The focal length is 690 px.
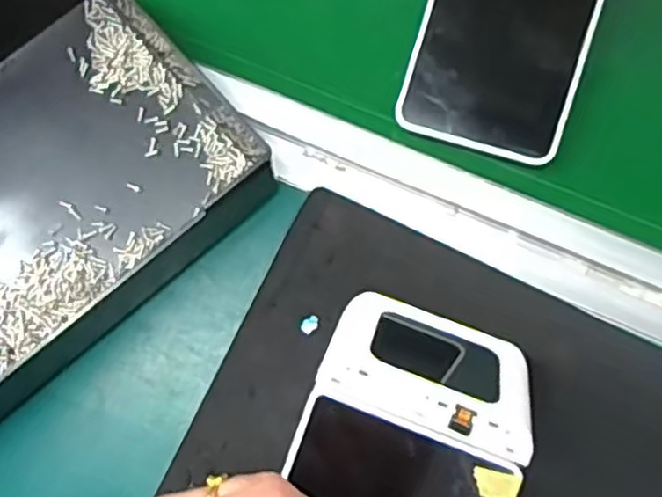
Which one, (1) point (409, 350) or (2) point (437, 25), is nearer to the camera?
(1) point (409, 350)

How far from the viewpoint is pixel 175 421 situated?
33.2 cm

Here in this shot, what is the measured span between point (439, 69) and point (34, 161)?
0.697 ft

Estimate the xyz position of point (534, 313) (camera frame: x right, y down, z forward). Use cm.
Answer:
(9.2, 2.9, 32.5)

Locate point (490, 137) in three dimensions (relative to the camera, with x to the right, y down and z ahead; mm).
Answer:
(80, -57, 352)

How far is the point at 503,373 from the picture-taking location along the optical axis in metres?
0.28

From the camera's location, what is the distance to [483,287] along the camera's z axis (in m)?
0.33

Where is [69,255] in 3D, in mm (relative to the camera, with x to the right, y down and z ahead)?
(-130, 3, 336)

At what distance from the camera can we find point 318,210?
340 mm

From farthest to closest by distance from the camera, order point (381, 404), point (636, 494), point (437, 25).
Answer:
1. point (437, 25)
2. point (636, 494)
3. point (381, 404)

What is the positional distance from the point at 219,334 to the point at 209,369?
0.66 inches

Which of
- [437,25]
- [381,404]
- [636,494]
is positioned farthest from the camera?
[437,25]

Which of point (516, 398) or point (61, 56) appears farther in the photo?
point (61, 56)

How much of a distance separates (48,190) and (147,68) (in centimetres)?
8.2

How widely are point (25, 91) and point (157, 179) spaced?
3.41 inches

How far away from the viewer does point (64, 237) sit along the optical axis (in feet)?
1.11

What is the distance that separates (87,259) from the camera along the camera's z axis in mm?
337

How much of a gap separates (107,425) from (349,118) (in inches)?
7.77

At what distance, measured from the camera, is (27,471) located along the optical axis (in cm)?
32.6

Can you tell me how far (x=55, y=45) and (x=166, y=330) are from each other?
0.537 ft

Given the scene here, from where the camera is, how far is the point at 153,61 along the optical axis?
1.173 feet

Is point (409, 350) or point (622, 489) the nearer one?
point (409, 350)

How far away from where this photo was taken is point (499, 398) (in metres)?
0.26
